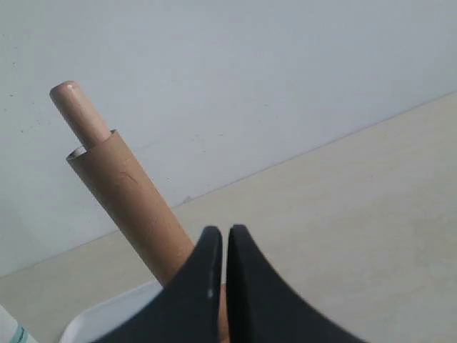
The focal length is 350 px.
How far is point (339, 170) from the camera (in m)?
0.592
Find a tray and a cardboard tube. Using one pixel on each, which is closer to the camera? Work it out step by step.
Tray: pixel (108, 314), depth ≈ 54.3 cm
Cardboard tube: pixel (132, 204), depth ≈ 31.1 cm
Comparison: 31.1 < 54.3
Answer: cardboard tube
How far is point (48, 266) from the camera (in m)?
0.799
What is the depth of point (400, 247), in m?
0.401
